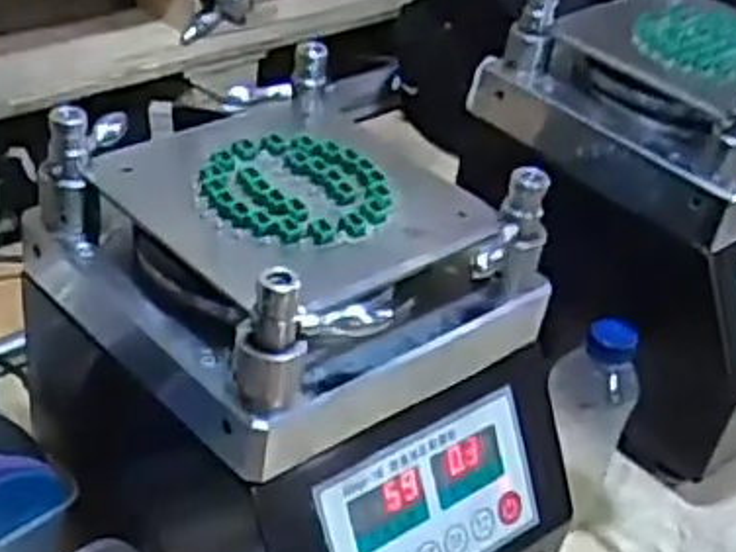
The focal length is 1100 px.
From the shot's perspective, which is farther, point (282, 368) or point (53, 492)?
point (53, 492)

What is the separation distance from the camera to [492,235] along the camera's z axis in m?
0.605

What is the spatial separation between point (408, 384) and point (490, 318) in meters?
0.070

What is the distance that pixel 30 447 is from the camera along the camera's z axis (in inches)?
26.30

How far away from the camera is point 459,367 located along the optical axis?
1.992ft

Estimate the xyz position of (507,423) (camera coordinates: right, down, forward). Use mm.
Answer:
(81, 87, 652)

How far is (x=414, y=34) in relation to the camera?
1.349 m

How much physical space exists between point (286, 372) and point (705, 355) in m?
0.411

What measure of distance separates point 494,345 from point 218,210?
0.171 metres

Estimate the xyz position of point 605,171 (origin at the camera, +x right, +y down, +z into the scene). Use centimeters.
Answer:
(20.9, -9.1, 102.6)

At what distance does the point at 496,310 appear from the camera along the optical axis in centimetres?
62.2

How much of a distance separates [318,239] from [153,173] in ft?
0.344

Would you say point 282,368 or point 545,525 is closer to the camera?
point 282,368

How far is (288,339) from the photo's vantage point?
20.08 inches

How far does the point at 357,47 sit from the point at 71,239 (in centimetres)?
88.9

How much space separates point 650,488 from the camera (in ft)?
2.839

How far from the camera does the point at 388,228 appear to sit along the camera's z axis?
1.959 feet

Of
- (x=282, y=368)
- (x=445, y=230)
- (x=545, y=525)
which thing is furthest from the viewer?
(x=545, y=525)

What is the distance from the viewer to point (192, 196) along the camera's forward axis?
596mm

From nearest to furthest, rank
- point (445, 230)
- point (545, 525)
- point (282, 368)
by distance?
point (282, 368), point (445, 230), point (545, 525)

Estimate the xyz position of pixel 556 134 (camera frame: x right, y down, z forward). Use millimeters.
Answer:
(171, -128, 1060)

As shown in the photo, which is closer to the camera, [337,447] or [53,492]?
[337,447]

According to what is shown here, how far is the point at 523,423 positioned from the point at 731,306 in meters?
0.227
